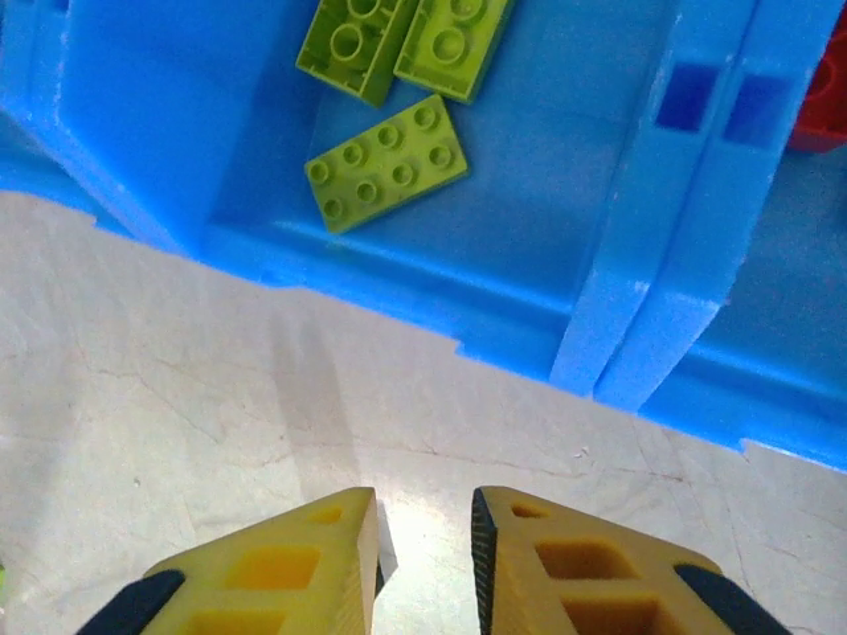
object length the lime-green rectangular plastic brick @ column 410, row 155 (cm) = 6
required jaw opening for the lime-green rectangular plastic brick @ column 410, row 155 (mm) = 32
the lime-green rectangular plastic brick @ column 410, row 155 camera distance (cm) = 20
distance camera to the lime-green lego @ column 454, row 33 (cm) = 19
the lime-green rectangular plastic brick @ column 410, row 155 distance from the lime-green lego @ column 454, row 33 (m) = 0.05
